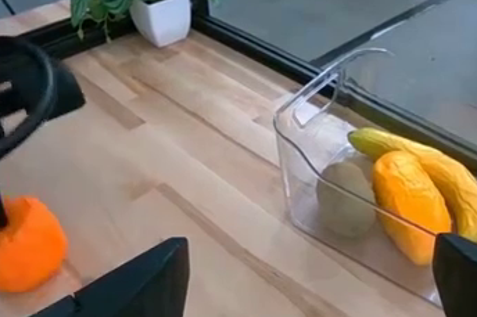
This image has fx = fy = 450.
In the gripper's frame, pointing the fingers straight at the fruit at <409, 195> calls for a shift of 97 millimetres right and 86 millimetres down.
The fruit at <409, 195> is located 283 millimetres from the end effector's fingertips.
